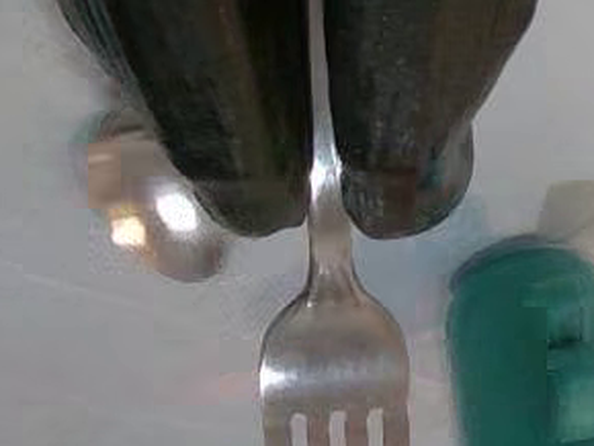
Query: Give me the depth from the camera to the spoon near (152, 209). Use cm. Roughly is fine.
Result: 25 cm
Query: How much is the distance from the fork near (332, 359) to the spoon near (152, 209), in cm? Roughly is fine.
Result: 14 cm
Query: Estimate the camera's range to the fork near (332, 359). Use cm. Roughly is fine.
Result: 13 cm
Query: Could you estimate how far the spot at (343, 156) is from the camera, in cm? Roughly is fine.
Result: 8 cm
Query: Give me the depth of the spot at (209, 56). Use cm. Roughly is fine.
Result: 7 cm
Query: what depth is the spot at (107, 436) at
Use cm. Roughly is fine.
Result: 48 cm
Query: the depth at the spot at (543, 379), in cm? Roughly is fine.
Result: 27 cm
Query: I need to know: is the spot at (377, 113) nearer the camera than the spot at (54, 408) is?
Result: yes
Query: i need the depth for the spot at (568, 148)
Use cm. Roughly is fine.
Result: 27 cm
